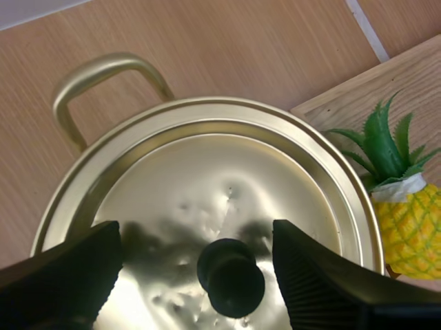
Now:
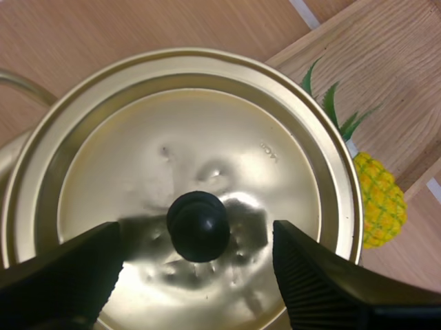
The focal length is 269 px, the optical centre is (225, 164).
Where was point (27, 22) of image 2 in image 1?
[127, 18]
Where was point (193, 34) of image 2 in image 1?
[272, 48]
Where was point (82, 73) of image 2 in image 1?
[167, 70]
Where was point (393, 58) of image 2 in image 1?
out of view
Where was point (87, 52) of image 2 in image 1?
[174, 51]
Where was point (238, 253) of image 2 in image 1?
hidden
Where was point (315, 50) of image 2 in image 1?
[383, 80]
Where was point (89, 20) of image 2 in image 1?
[180, 22]
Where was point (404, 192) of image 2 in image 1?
out of view
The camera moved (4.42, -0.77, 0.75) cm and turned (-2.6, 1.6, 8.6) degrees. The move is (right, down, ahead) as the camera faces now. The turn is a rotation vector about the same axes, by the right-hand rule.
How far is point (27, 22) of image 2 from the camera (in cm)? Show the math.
Same point in image 1: (127, 18)
Lens distortion: small
Corrected for the turn = (127, 18) rotated by (2.6, -1.6, -8.6) degrees = (93, 18)
Disparity in x = 93 - 27 = 66 px
Pixels from centre = 93 - 225 = -132 px
Depth = (focal length * move right - pixels from centre * move ahead) / disparity = (269 * 4.42 - (-132) * 0.75) / 66 = (1188.98 - (-99)) / 66 = 1287.98 / 66 = 19.5 cm
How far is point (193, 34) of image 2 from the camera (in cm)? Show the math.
Same point in image 1: (272, 48)
Lens distortion: small
Corrected for the turn = (272, 48) rotated by (2.6, -1.6, -8.6) degrees = (246, 28)
Disparity in x = 246 - 193 = 53 px
Pixels from centre = 246 - 225 = 21 px
Depth = (focal length * move right - pixels from centre * move ahead) / disparity = (269 * 4.42 - 21 * 0.75) / 53 = (1188.98 - 15.75) / 53 = 1173.23 / 53 = 22.1 cm
